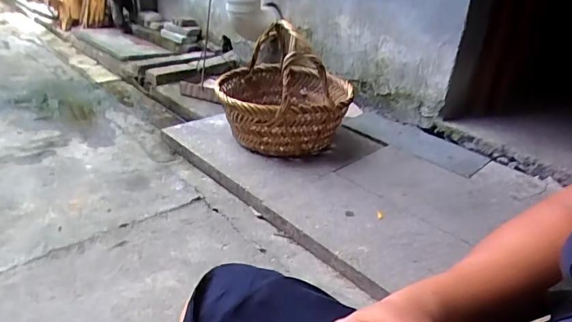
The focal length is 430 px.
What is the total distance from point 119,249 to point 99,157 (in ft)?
1.71

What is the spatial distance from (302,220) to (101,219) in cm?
54.0

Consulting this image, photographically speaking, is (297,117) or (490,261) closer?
(490,261)

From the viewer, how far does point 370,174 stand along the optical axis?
4.544ft

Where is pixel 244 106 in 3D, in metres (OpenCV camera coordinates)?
(-0.127, -0.167, 1.300)

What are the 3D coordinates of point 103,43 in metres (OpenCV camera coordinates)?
(-1.137, -0.733, 2.667)

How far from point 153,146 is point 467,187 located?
1.11 metres

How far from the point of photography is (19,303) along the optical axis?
89.3 cm

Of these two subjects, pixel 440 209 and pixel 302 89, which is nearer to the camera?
pixel 440 209

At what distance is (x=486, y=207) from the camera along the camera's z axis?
1.25 m

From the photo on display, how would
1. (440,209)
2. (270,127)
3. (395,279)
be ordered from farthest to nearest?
(270,127)
(440,209)
(395,279)

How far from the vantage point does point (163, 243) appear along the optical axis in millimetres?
1094

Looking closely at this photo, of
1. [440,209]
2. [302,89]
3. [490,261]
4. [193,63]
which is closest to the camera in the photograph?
[490,261]

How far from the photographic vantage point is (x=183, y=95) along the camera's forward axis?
2094 millimetres

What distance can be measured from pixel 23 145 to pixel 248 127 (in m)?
0.79

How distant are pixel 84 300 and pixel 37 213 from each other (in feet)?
1.35

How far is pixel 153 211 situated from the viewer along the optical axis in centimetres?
121.6

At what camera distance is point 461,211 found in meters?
1.25

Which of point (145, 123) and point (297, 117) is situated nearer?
point (297, 117)

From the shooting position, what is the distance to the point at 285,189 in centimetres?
125.8

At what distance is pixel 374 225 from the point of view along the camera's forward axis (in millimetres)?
1161

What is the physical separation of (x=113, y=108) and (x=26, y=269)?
3.294 ft

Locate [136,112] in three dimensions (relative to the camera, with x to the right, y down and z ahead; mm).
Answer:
(-650, -210, 1868)
